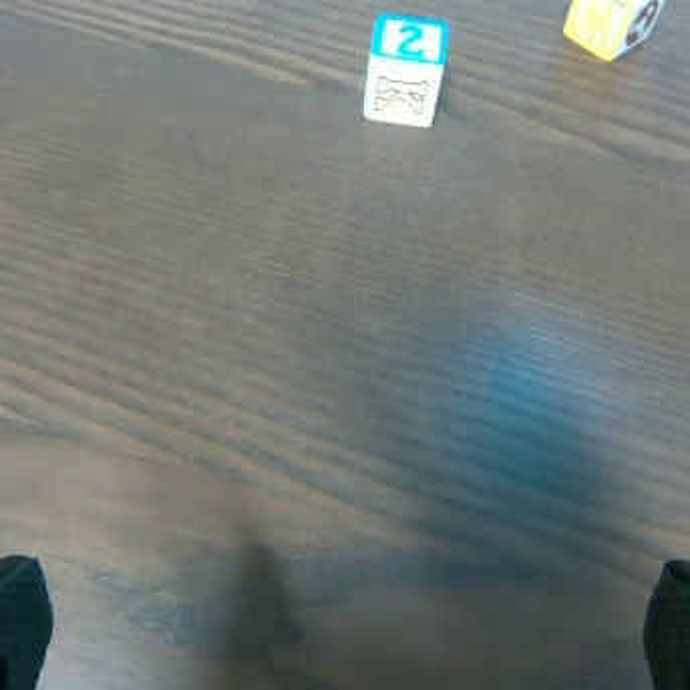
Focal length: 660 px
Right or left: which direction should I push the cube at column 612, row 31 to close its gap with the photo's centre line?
Left
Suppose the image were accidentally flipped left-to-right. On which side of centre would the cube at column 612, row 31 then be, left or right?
Left
